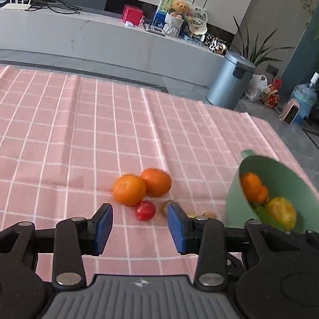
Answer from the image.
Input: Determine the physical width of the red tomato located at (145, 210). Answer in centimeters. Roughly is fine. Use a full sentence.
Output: The width across the red tomato located at (145, 210) works out to 3 cm.
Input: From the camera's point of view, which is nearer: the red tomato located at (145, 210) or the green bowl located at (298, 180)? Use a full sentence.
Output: In this photo, of the red tomato located at (145, 210) and the green bowl located at (298, 180), the one closer to the camera is the red tomato.
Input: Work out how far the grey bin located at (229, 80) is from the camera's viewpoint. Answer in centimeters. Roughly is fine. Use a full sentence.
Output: The grey bin located at (229, 80) lies at roughly 153 cm from the camera.
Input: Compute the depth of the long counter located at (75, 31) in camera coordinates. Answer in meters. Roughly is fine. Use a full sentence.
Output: From the lens, the long counter located at (75, 31) is about 1.46 m away.
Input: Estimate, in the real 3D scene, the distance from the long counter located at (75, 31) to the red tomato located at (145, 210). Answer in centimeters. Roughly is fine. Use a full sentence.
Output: The 3D distance between the long counter located at (75, 31) and the red tomato located at (145, 210) comes to 153 cm.
